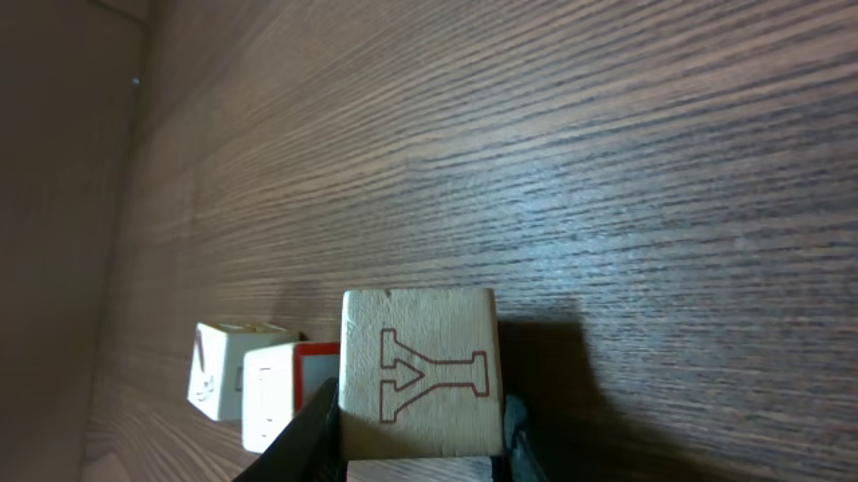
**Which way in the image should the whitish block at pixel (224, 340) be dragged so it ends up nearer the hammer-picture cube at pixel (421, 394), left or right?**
right

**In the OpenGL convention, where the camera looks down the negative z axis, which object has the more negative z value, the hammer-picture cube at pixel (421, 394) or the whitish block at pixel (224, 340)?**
the whitish block

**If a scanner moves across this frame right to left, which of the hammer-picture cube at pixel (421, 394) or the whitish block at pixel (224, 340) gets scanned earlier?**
the hammer-picture cube

